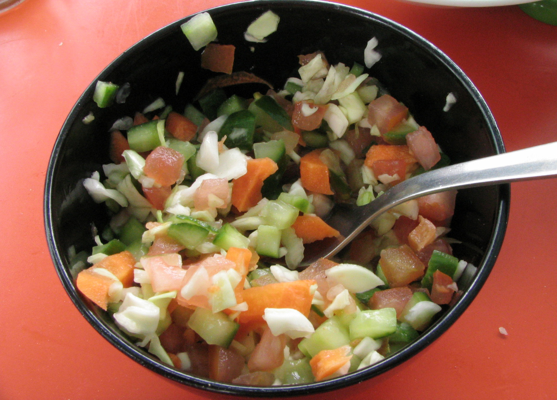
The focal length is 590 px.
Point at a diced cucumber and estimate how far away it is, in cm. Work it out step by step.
Position in the image: (213, 326)
Endpoints: (191, 315), (233, 336)
Size in the image = √((233 - 191)² + (336 - 315)²) = 47 px
Real size ≈ 1.4 cm
Depth = focal length × real size / size in the image = 590 × 1.4 / 47 = 17.6 cm
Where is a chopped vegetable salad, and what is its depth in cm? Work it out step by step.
Position in the image: (261, 220)
Endpoints: (72, 259), (448, 223)
Size in the image = √((448 - 72)² + (259 - 223)²) = 378 px
Real size ≈ 12.7 cm
Depth = focal length × real size / size in the image = 590 × 12.7 / 378 = 19.8 cm
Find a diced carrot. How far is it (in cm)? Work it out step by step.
Position in the image: (276, 299)
Endpoints: (240, 313), (314, 283)
Size in the image = √((314 - 240)² + (313 - 283)²) = 80 px
Real size ≈ 2.4 cm
Depth = focal length × real size / size in the image = 590 × 2.4 / 80 = 17.7 cm
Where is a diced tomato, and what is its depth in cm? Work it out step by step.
Position in the image: (401, 265)
Endpoints: (381, 253), (420, 277)
Size in the image = √((420 - 381)² + (277 - 253)²) = 46 px
Real size ≈ 1.5 cm
Depth = focal length × real size / size in the image = 590 × 1.5 / 46 = 19.2 cm
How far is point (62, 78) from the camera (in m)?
0.256
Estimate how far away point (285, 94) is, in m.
0.225
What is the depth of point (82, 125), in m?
0.188
